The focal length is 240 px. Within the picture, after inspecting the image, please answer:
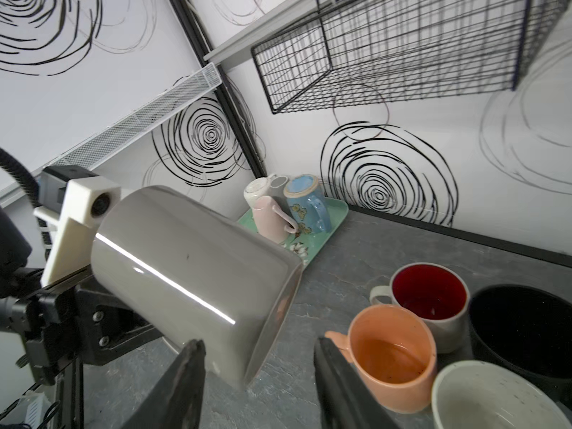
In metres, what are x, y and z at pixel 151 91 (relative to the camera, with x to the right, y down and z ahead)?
(-0.365, -0.311, 0.607)

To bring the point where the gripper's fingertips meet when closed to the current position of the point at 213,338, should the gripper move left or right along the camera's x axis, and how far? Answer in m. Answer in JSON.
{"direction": "left", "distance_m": 0.024}

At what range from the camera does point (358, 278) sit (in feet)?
1.55

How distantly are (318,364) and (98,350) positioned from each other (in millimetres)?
186

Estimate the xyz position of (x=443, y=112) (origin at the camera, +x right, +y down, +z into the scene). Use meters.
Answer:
(0.245, -0.152, 0.408)

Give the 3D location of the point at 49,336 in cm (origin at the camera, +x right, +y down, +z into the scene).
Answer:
(-17.1, 8.3, 15.4)

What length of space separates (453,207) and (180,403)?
54.7 cm

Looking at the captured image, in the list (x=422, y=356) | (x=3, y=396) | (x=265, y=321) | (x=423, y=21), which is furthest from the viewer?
(x=3, y=396)

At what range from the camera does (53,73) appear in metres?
0.47

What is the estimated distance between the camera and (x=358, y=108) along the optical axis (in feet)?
1.65

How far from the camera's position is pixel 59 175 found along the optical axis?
0.15m

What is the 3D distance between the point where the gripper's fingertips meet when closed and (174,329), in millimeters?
59

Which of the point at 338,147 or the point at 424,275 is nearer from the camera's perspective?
the point at 424,275

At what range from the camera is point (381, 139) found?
51.0 cm

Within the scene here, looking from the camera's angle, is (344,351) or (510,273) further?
(510,273)

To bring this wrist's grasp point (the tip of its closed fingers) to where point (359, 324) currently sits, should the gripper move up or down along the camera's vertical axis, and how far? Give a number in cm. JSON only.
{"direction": "down", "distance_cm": 8.5}

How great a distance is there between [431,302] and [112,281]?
15.89 inches

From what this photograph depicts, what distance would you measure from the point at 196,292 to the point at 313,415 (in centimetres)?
32.5

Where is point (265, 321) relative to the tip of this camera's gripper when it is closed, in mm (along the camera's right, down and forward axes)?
(2, -1, 23)

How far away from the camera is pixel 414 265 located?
0.36m

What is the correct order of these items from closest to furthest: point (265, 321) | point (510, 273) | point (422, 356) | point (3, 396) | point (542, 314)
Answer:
1. point (265, 321)
2. point (542, 314)
3. point (422, 356)
4. point (510, 273)
5. point (3, 396)

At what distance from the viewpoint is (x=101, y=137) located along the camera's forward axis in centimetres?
51.2

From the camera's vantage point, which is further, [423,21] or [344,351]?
[423,21]

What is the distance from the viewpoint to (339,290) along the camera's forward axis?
467 mm

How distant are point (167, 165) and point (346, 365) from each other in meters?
0.72

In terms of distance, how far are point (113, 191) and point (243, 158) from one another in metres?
0.68

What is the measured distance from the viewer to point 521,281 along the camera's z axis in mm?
382
